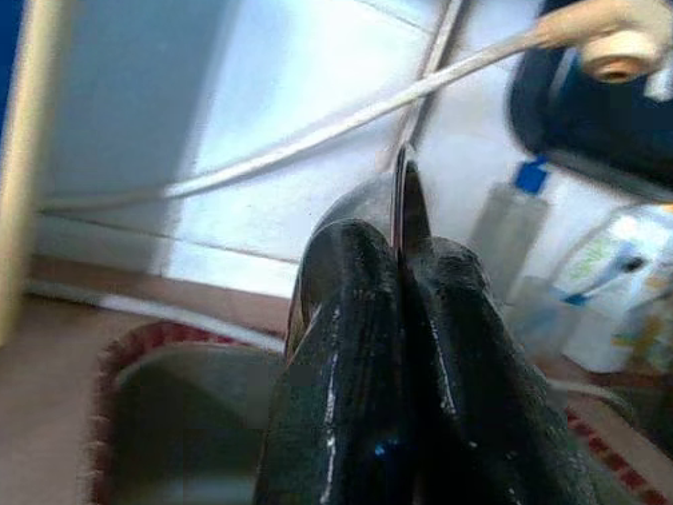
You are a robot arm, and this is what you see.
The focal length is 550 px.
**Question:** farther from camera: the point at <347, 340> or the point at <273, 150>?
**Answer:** The point at <273, 150>, by depth.

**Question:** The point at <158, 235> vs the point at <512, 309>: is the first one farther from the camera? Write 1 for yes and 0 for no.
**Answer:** 0

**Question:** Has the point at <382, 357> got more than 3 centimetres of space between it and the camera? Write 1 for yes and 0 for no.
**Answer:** 1

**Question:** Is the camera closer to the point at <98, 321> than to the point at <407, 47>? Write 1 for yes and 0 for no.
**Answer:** 1

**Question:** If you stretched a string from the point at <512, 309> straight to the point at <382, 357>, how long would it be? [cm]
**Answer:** The distance is about 57.3 centimetres.

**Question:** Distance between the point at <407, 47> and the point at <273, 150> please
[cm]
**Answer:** ~15.0 centimetres

